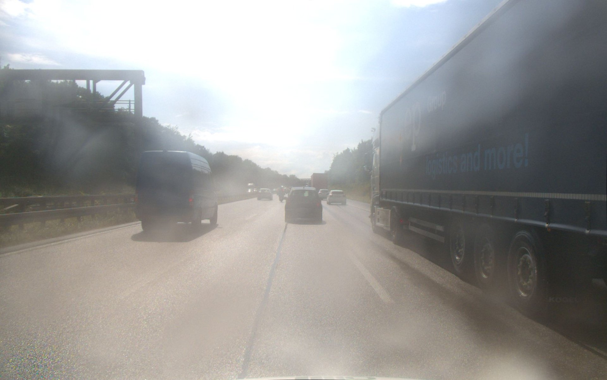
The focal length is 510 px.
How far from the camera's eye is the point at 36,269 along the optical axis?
9524mm

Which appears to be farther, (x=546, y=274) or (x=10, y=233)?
(x=10, y=233)

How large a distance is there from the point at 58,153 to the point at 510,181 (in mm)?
80395

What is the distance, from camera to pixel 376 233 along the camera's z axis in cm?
1814

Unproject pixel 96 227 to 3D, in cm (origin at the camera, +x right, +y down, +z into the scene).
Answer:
(-770, 140, 1858)

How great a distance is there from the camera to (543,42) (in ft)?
19.5

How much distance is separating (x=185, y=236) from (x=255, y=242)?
104 inches

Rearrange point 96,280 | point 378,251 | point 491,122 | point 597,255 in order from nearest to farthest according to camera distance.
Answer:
point 597,255 → point 491,122 → point 96,280 → point 378,251

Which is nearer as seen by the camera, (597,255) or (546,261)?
(597,255)

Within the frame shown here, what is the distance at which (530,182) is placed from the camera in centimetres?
620

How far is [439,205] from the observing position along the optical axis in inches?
400

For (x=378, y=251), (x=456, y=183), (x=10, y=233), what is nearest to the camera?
(x=456, y=183)

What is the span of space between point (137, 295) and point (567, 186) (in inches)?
224

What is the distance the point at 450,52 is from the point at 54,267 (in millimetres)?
8423

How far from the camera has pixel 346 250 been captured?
12980mm

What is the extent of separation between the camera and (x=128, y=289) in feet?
25.4

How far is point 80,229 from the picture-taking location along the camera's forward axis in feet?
56.5

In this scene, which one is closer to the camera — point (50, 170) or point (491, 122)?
point (491, 122)

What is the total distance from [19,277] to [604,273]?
8.75m

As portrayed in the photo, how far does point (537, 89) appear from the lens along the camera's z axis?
6.07 metres

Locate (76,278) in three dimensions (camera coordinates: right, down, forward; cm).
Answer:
(-398, 151, 877)

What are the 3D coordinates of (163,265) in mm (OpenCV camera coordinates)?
(-2873, 1491, 10138)

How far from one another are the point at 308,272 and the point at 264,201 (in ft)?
186
